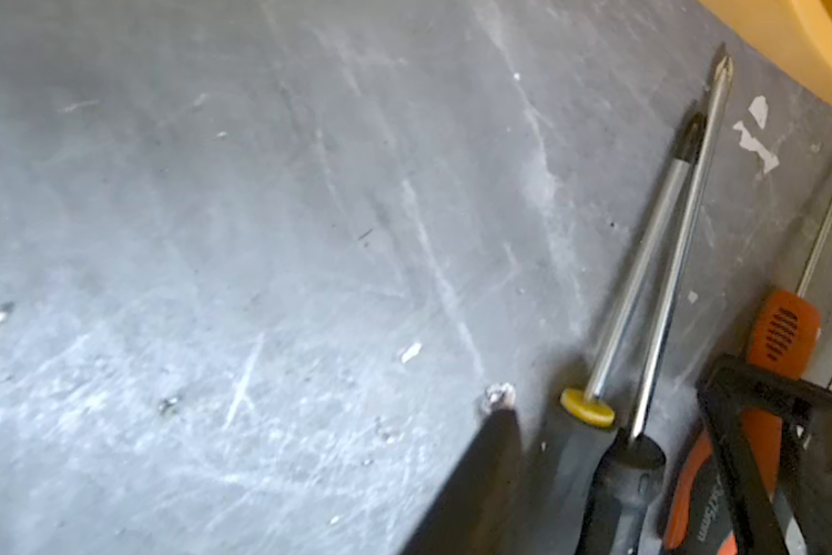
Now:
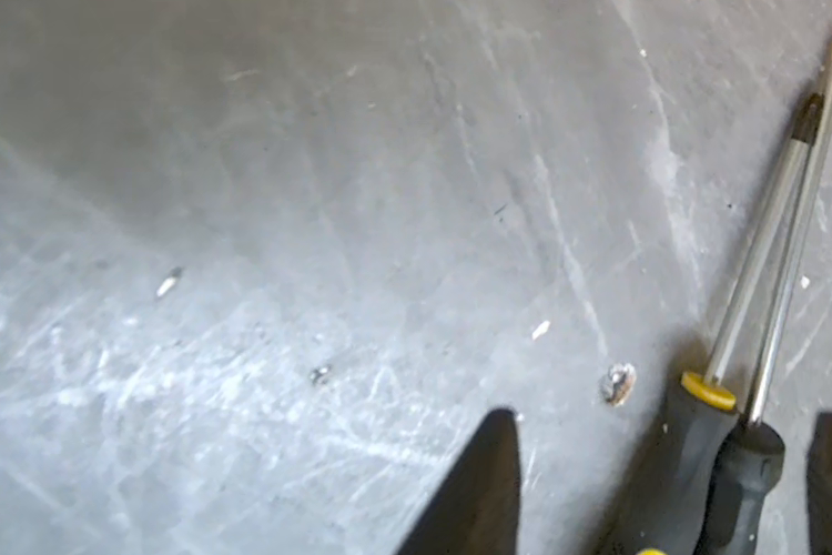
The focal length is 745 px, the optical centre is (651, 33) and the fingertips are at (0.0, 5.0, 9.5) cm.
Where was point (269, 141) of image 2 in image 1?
[109, 172]
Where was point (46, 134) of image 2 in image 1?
out of view
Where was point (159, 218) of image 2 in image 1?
out of view
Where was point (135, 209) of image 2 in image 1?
out of view
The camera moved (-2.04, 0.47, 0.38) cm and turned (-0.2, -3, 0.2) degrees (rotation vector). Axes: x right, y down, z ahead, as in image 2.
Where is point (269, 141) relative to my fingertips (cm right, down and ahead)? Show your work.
Same point in image 1: (109, 172)
Lens distortion: small
Without the rotation = (109, 172) rotated by (0.2, 3, -0.2) degrees = (167, 166)
Disparity in x = 167 - 269 = -102 px
Pixels from centre = 167 - 651 = -484 px
Depth = (focal length · move right - pixels from centre · move ahead) / disparity = (745 · (-2.04) - (-484) · 0.38) / (-102) = (-1519.8 - (-183.92)) / (-102) = -1335.88 / (-102) = 13.1 cm
Right of the camera = (x - centre x) · depth / focal length = (269 - 651) · 13.1 / 745 = -6.7 cm
Down from the camera = (y - centre y) · depth / focal length = (141 - 33) · 13.1 / 745 = 1.9 cm
From the fingertips = (right, down, depth) - fingertips = (-6.7, 1.9, 13.1) - (0.0, 5.0, 9.5) = (-6.7, -3.1, 3.6) cm
If I closed now, would that point be between the fingertips? no
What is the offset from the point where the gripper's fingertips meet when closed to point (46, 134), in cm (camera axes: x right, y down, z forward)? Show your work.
Same point in image 1: out of view, so can't triangulate
Depth by eye ≈ 11.4 cm
Right of the camera = (x - centre x) · depth / focal length = (46 - 651) · 11.4 / 745 = -9.3 cm
Down from the camera = (y - centre y) · depth / focal length = (134 - 33) · 11.4 / 745 = 1.5 cm
From the fingertips = (right, down, depth) - fingertips = (-9.3, 1.5, 11.4) - (0.0, 5.0, 9.5) = (-9.3, -3.5, 1.9) cm
If I closed now, would that point be between the fingertips? no
